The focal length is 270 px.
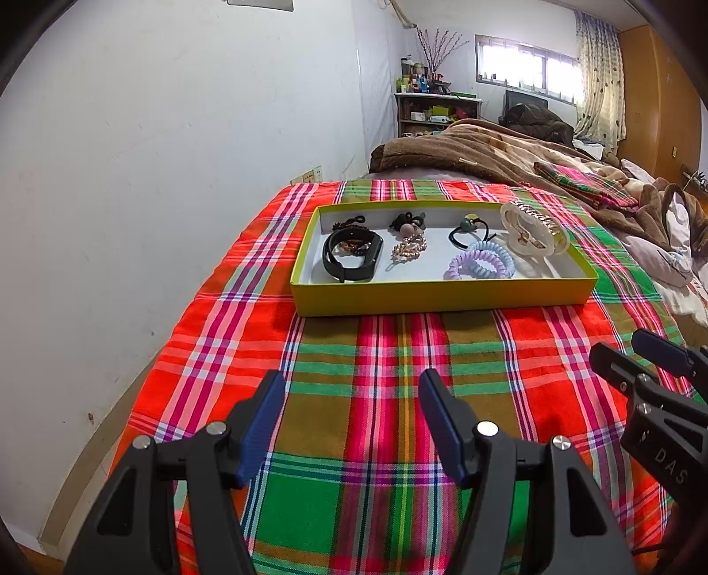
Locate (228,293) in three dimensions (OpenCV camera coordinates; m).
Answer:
(-0.118, -0.012, 0.246)

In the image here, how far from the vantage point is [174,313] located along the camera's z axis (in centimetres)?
77.3

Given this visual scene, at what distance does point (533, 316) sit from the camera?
0.625 feet

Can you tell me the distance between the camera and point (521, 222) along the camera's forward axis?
251mm

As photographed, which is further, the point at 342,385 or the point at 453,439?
the point at 342,385

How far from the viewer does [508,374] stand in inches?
6.33

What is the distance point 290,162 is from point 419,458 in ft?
3.962

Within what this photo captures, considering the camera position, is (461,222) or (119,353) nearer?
(461,222)

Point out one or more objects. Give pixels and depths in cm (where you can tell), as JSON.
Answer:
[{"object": "lilac spiral hair coil", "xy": [470, 264], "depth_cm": 23.4}, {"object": "black wristband", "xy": [352, 261]}, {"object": "green bead", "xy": [469, 228], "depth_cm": 28.7}, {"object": "pale gold chain bracelet", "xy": [408, 249]}, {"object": "shallow yellow-green cardboard tray", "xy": [443, 301], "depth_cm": 19.6}, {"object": "pale blue spiral coil", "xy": [494, 261], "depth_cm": 22.9}]

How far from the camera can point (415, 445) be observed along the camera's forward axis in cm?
13.7

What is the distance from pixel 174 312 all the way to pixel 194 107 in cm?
67.5

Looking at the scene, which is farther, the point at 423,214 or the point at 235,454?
the point at 423,214

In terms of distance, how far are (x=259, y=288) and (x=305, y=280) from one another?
50 mm

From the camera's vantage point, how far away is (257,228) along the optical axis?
0.343 metres

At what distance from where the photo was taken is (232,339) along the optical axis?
20.6 cm

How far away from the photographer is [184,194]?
0.680 meters

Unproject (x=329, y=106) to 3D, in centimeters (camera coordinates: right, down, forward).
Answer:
(-10.8, -103.6, 114.0)

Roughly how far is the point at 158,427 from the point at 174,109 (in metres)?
0.847
